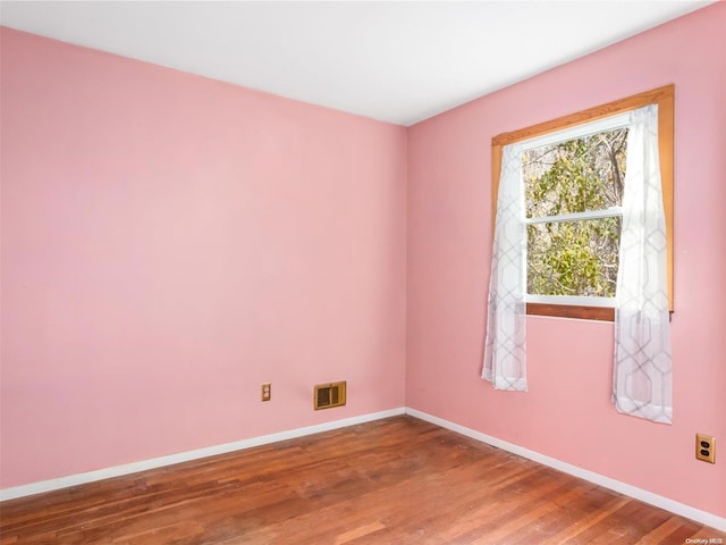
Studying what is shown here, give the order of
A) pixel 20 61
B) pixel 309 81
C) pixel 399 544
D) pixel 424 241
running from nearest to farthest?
pixel 399 544
pixel 20 61
pixel 309 81
pixel 424 241

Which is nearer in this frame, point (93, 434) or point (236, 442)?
point (93, 434)

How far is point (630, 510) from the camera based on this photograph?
2342 millimetres

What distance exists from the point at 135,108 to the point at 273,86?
0.90 metres

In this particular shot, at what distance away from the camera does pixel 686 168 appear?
2.30 metres

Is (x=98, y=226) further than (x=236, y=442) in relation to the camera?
No

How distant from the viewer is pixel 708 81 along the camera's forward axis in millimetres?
2213

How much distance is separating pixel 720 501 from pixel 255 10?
126 inches

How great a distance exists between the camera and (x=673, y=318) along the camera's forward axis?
2326 millimetres

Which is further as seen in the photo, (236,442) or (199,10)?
(236,442)

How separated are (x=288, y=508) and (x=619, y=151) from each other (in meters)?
2.64

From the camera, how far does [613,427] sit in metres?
2.58

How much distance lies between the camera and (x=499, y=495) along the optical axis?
2508 millimetres

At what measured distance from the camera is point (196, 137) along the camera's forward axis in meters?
2.98

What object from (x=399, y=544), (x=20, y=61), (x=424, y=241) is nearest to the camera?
(x=399, y=544)

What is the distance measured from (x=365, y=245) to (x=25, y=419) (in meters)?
2.45

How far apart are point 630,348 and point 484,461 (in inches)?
44.9

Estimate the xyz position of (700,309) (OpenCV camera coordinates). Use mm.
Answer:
(1623, 177, 2240)

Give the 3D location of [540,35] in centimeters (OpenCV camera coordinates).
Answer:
(95, -127, 250)

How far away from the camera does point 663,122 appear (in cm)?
237

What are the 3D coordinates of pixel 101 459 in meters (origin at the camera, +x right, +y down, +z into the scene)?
(-1.50, 1.07, 2.67)

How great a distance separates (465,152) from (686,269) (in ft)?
5.59

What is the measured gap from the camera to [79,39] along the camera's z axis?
8.30ft
